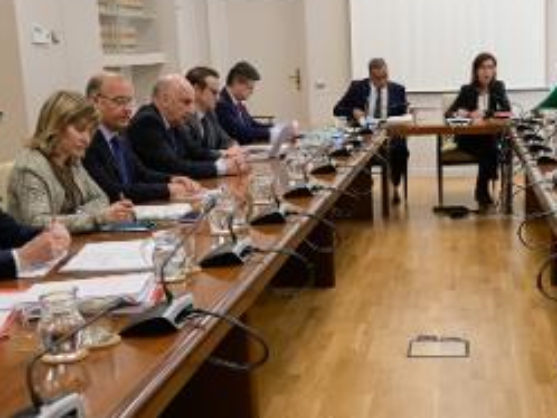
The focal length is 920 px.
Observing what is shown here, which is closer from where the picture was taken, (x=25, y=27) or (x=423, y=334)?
(x=423, y=334)

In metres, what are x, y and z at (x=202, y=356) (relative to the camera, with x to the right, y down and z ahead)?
(-0.16, 0.31, 1.93)

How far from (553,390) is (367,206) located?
11.6 ft

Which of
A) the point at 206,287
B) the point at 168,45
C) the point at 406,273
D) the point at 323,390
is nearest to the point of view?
the point at 206,287

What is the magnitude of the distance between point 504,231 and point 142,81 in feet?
13.0

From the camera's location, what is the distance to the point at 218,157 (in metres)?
5.03

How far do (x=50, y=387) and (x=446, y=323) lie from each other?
2.74 m

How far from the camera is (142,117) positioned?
4671 mm

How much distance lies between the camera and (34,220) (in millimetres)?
3292

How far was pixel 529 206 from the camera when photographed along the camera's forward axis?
641cm

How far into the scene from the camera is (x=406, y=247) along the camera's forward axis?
5.74m

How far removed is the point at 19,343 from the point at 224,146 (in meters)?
4.23

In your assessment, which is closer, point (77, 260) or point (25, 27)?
point (77, 260)

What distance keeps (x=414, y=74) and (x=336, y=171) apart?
4570 mm

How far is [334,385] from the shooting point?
3.41 metres

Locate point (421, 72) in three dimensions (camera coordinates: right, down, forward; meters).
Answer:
(1.38, -1.30, 8.83)

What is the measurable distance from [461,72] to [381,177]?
2149mm

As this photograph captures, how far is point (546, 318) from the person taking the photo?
4.07 metres

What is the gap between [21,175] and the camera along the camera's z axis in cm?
333

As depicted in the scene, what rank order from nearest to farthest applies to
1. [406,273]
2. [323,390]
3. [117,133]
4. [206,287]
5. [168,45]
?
[206,287], [323,390], [117,133], [406,273], [168,45]

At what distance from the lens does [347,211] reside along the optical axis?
258 inches

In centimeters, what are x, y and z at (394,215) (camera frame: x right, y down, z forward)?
(87, 5, 684)

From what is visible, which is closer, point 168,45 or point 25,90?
point 25,90
